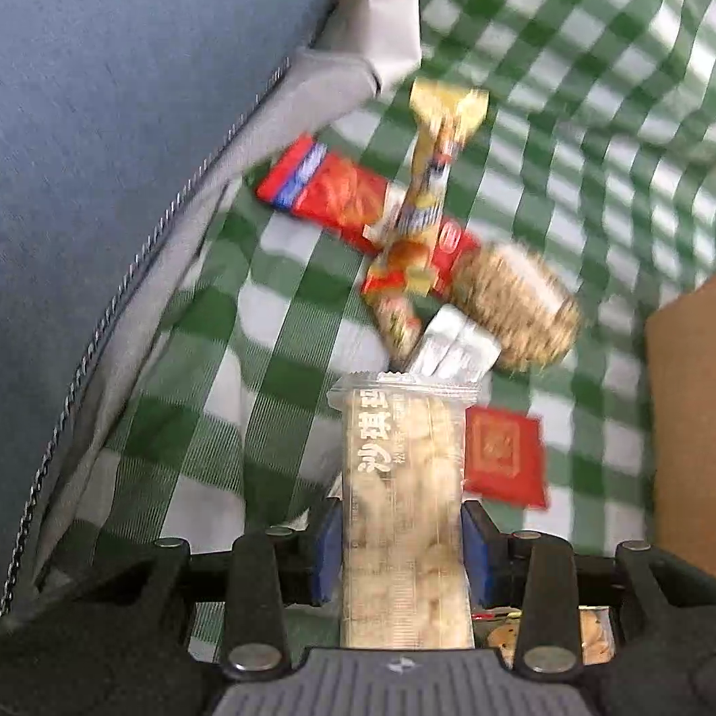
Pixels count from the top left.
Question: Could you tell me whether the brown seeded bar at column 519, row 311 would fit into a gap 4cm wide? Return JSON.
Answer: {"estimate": false}

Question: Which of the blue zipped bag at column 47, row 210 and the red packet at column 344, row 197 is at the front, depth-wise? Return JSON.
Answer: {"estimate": "blue zipped bag"}

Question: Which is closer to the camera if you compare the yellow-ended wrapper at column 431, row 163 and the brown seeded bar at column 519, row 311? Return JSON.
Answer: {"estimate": "yellow-ended wrapper"}

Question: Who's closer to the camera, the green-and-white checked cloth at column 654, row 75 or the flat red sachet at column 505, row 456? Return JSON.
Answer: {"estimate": "flat red sachet"}

